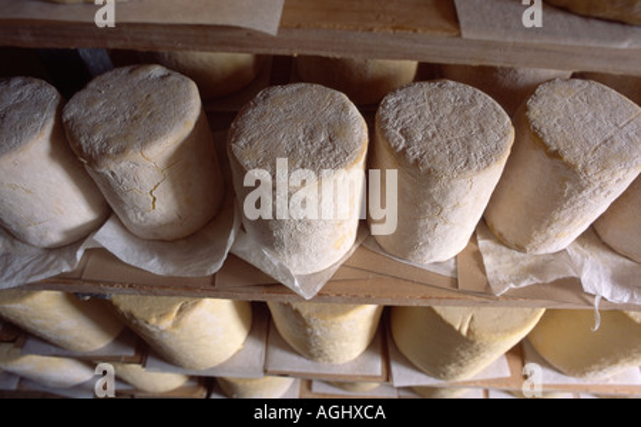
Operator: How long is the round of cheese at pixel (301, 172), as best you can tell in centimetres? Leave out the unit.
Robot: 23.0
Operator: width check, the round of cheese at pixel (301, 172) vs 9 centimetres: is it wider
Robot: Yes.
